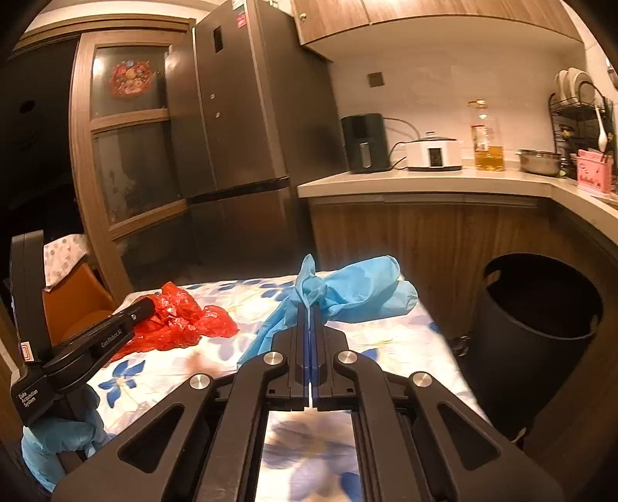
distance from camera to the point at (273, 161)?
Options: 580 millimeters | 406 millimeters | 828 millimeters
828 millimeters
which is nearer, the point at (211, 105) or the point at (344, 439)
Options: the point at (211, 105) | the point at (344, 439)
the point at (344, 439)
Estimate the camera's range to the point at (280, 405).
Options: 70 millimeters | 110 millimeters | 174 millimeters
70 millimeters
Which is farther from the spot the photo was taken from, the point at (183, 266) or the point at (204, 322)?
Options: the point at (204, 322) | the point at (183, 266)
the point at (183, 266)
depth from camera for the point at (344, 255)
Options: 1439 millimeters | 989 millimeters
989 millimeters
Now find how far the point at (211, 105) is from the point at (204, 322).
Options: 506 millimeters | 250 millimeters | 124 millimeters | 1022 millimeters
1022 millimeters
